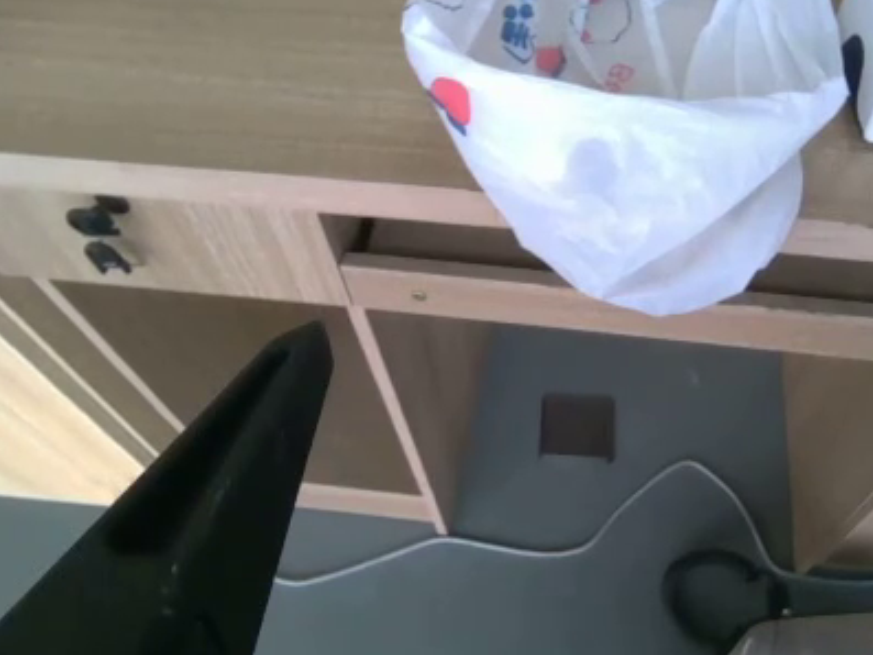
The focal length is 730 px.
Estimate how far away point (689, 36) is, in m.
0.497
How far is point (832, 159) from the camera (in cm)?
43.8
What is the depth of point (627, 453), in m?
1.104
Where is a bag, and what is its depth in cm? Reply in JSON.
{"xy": [605, 141], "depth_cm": 33.8}
